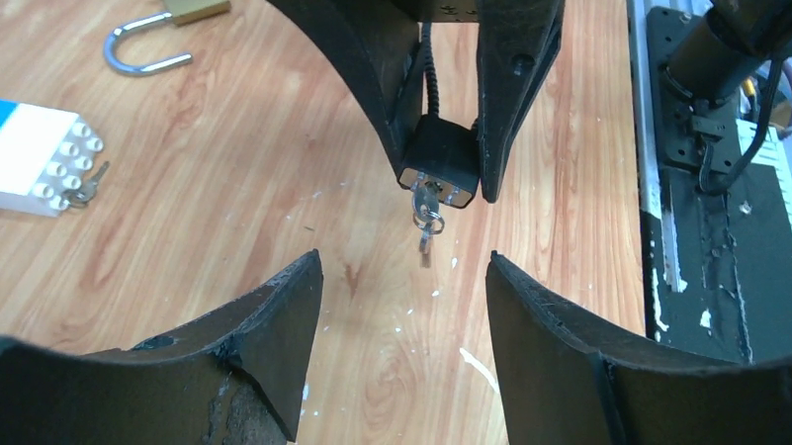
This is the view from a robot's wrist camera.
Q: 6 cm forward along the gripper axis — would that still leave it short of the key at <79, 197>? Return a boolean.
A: true
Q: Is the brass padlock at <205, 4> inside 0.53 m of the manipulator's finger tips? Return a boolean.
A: true
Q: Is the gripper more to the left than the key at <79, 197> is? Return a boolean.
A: false
